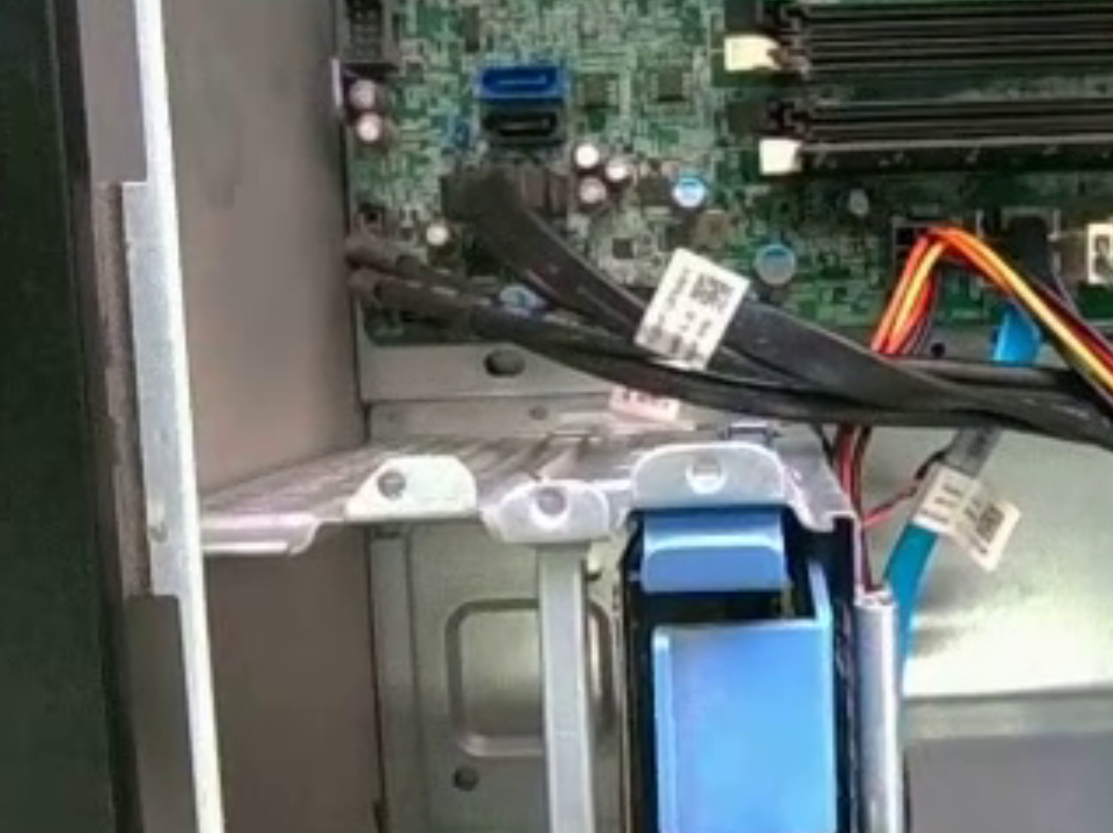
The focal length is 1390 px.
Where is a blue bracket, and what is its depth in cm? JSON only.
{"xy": [743, 684], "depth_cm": 16.2}
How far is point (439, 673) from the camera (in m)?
0.317
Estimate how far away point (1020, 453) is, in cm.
31.7
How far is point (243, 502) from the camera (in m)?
0.182
